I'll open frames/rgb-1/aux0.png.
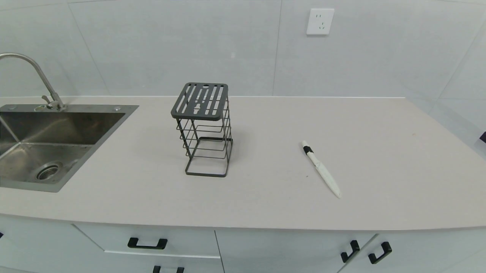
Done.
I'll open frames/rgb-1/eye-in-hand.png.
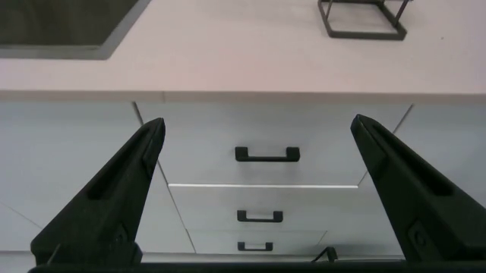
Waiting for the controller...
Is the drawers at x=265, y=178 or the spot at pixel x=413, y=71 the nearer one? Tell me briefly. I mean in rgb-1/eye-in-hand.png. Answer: The spot at pixel x=413, y=71 is closer.
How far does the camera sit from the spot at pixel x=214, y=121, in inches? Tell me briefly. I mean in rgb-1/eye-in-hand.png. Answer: About 12.8 in from the camera.
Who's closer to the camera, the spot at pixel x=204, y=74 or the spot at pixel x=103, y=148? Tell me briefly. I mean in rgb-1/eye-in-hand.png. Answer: It's the spot at pixel x=204, y=74.
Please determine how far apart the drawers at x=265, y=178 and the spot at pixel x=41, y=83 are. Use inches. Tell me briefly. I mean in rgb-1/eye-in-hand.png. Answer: I'd say 13.2 in.
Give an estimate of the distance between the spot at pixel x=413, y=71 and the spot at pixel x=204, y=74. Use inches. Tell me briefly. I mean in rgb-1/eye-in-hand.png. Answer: Close to 10.1 in.
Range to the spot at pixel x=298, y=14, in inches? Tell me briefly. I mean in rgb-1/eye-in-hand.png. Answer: Approximately 15.8 in.
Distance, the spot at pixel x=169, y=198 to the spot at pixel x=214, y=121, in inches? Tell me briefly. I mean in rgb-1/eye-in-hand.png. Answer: Looks like 9.5 in.
